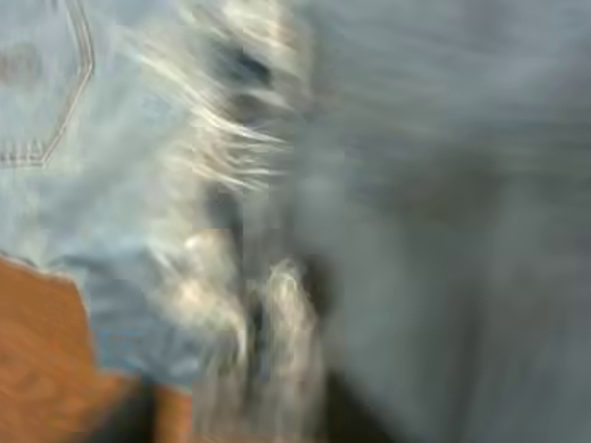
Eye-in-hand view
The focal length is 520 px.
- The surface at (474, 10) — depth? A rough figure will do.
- 196 mm
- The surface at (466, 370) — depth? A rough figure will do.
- 209 mm
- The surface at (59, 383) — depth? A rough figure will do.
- 331 mm
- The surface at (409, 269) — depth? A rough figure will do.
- 216 mm
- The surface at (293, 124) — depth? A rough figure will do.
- 234 mm
